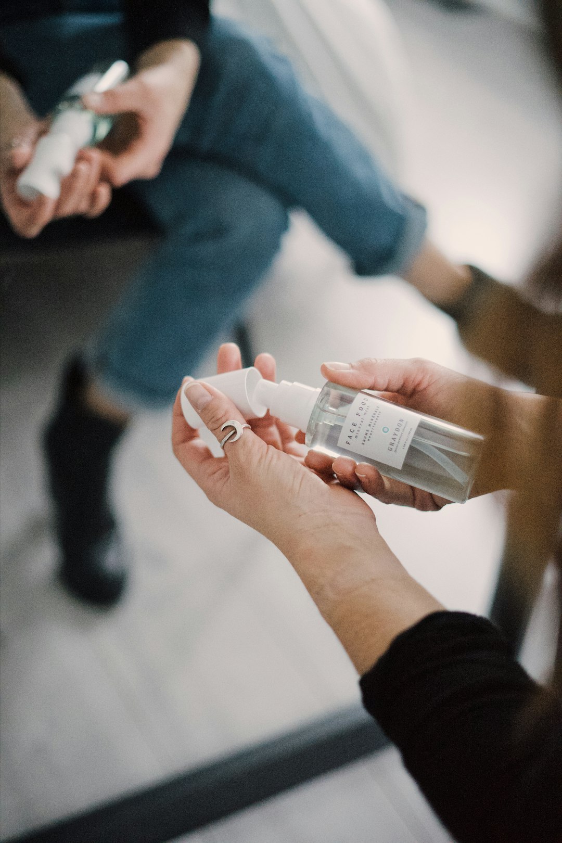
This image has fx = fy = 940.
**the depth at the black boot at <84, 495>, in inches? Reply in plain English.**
Looking through the camera, the black boot at <84, 495> is about 37 inches away.

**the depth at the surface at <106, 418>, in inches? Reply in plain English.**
Looking through the camera, the surface at <106, 418> is about 34 inches away.

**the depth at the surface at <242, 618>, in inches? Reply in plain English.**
Looking through the camera, the surface at <242, 618> is about 36 inches away.

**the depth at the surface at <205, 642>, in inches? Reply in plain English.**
Looking through the camera, the surface at <205, 642> is about 35 inches away.

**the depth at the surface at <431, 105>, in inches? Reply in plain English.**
Looking through the camera, the surface at <431, 105> is about 41 inches away.

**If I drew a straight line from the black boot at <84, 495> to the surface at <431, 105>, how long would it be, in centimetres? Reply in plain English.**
The distance of the black boot at <84, 495> from the surface at <431, 105> is about 57 centimetres.

